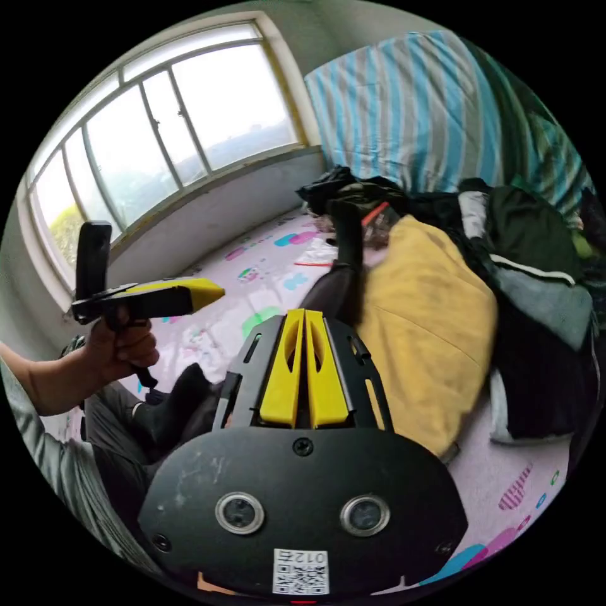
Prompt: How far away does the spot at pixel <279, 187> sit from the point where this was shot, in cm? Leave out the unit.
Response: 138.0

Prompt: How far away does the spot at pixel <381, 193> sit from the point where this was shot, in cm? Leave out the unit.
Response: 72.9

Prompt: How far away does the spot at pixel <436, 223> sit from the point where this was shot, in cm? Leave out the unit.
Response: 61.9

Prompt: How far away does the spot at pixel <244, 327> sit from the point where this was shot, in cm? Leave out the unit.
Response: 60.3

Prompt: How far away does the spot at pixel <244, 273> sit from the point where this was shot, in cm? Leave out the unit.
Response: 88.9

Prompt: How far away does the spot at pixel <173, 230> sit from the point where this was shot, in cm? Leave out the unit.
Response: 113.1

